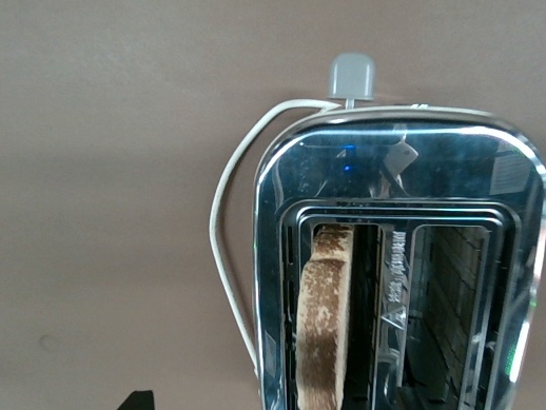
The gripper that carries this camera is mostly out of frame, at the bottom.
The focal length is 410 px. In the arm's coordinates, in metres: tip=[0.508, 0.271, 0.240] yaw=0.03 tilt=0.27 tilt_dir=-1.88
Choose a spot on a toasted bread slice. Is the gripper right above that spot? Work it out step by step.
Toasted bread slice: at (324, 323)
Going straight down, the gripper lands at: (296, 314)
Error right in the picture ≈ 0.018 m
Error up in the picture ≈ 0.018 m, after correcting for the viewing angle (in raw pixels, the point is below the landing spot)
Picture right, in the arm's axes = (cos(yaw), sin(yaw)) = (cos(0.03), sin(0.03)) = (1.000, 0.030)
Picture up, in the arm's axes = (-sin(yaw), cos(yaw)) = (-0.030, 1.000)
Move = error right · picture right + error up · picture up = 0.018 · (1.000, 0.030) + 0.018 · (-0.030, 1.000) = (0.017, 0.019) m
New position = tip + move = (0.508, 0.271) + (0.017, 0.019) = (0.525, 0.290) m
Distance to move = √(0.017² + 0.019²) = 0.025 m
Lined up (within 0.02 m)? 0.025 ≥ 0.02, so no
